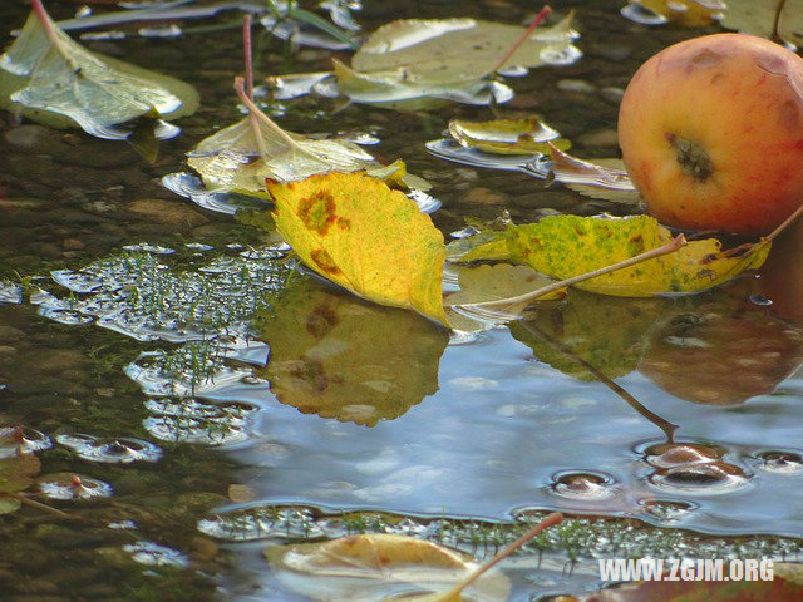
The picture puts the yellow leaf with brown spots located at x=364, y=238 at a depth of 54.2cm.
